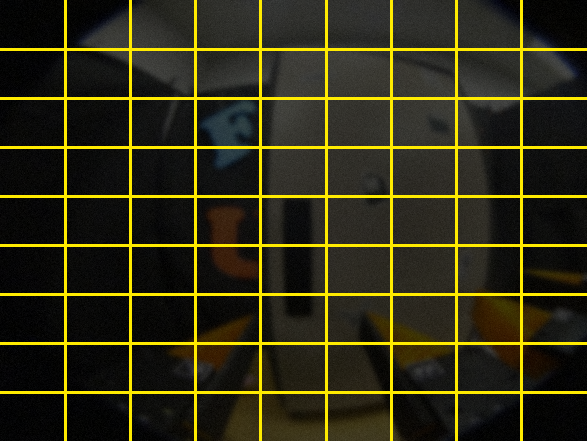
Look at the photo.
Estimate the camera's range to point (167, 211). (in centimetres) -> about 77.0 centimeters
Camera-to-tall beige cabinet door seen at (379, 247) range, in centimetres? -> about 25.1 centimeters
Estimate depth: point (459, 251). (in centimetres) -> about 24.5 centimeters
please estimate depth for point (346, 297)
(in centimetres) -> about 25.1 centimeters
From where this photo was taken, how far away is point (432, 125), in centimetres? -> about 25.2 centimeters
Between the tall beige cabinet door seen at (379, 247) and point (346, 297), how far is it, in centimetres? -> about 8.5 centimeters
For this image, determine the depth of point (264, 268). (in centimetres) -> about 26.2 centimeters
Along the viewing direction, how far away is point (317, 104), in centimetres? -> about 26.3 centimeters
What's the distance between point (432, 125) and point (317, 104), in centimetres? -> about 18.6 centimeters
